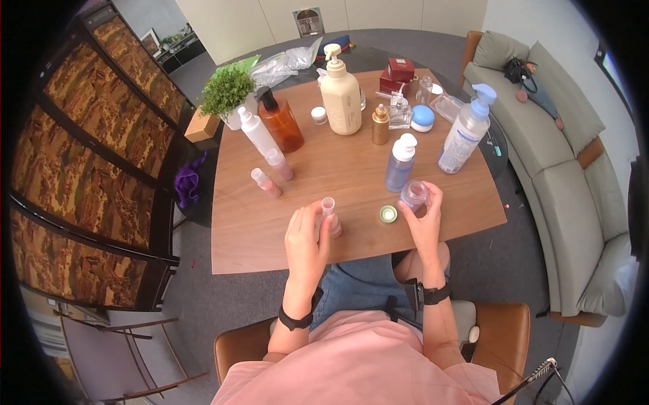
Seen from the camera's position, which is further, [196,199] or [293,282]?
[196,199]

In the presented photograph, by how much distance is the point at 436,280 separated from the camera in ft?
1.12

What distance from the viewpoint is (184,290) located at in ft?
3.69

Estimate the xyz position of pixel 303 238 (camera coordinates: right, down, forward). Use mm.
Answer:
(-34, 42, 287)

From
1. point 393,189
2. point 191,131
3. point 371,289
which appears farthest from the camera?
point 191,131

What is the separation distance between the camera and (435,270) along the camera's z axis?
342mm

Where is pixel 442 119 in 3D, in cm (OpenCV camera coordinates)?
(31.4, -24.8, 47.2)

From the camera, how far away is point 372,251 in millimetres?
414

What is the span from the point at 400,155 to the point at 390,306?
39.8 cm

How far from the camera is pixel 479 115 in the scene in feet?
0.82

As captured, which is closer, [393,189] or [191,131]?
[393,189]

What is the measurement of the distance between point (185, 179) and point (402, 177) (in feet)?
2.04

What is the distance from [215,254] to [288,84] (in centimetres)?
64.6

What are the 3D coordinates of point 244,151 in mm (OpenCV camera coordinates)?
(-245, -167, 557)

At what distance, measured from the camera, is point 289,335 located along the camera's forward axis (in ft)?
1.05

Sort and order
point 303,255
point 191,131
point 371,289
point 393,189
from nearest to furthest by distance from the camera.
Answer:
point 303,255
point 393,189
point 371,289
point 191,131

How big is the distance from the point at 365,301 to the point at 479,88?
1.789 feet

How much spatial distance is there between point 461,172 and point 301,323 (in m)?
0.48

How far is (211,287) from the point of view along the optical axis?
110.4 centimetres

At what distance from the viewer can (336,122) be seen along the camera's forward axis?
1.472 feet

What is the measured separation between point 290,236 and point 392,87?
0.52m

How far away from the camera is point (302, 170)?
0.50 m

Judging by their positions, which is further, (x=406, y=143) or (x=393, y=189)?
(x=393, y=189)
